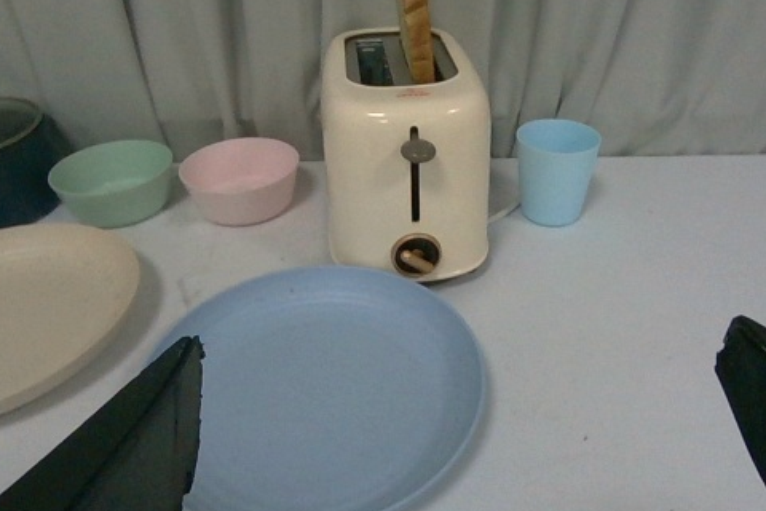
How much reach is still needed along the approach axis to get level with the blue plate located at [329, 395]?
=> approx. 22.4 cm
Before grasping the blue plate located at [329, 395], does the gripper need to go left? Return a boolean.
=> true
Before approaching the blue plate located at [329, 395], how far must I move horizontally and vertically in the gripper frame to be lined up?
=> left by 4.5 cm, down by 25.6 cm
